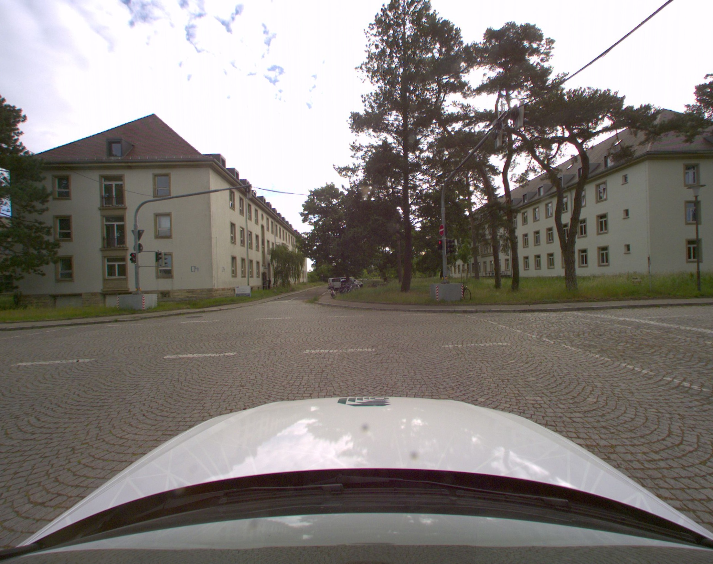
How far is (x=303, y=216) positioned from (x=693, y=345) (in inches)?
1340

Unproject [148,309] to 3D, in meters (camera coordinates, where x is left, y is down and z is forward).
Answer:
(12.03, 1.54, 18.21)

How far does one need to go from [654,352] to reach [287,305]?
1813 centimetres

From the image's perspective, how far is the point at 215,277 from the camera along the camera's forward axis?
28034 millimetres

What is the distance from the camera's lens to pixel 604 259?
34715mm

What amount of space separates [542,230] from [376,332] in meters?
45.4

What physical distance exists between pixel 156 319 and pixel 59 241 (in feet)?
65.5

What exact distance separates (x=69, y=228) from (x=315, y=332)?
34.9m

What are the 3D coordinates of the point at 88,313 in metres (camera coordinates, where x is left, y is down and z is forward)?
(14.08, 1.61, 16.54)

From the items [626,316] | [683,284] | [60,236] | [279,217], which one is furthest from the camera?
[279,217]

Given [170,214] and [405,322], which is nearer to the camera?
[405,322]

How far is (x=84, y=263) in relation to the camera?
27162 mm

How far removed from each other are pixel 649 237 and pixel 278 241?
48308 mm

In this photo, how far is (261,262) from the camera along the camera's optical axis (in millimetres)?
43580

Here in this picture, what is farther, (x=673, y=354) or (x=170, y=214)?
(x=170, y=214)

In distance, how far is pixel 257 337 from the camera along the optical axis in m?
8.70

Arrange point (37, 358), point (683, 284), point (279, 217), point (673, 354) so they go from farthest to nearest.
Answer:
point (279, 217) → point (683, 284) → point (37, 358) → point (673, 354)

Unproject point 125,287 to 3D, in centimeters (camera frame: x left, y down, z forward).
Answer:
(2002, 48, 2725)

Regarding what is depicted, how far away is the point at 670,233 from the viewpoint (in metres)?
28.8

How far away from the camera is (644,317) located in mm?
10132

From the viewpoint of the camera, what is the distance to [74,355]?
7122 millimetres

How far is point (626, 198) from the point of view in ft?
102

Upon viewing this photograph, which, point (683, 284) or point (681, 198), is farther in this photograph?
point (681, 198)
